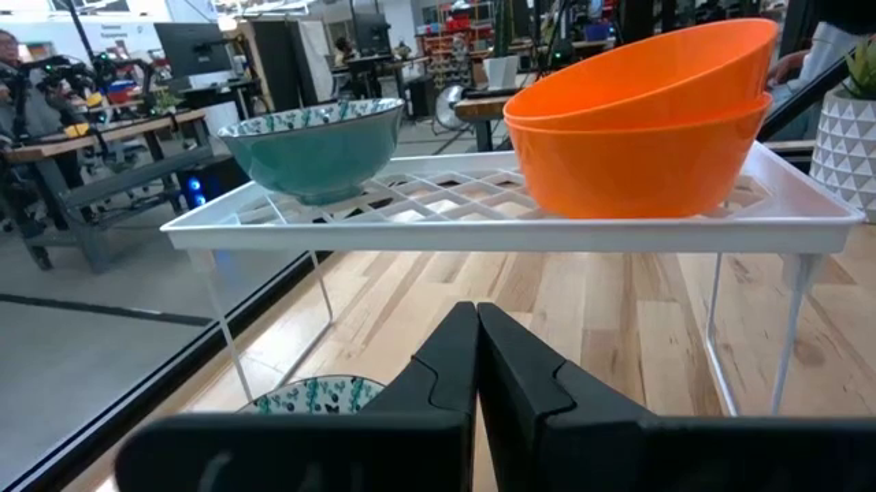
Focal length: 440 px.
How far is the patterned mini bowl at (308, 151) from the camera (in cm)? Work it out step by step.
True size ≈ 9.7 cm
Edges: (243, 168), (395, 142)
Size in the image = √((395 - 243)² + (168 - 142)²) = 154 px
Distance = focal length · true size / size in the image = 440 · 9.7 / 154 = 27.7 cm
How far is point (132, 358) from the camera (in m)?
1.85
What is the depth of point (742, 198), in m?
0.20
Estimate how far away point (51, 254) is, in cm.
307.9
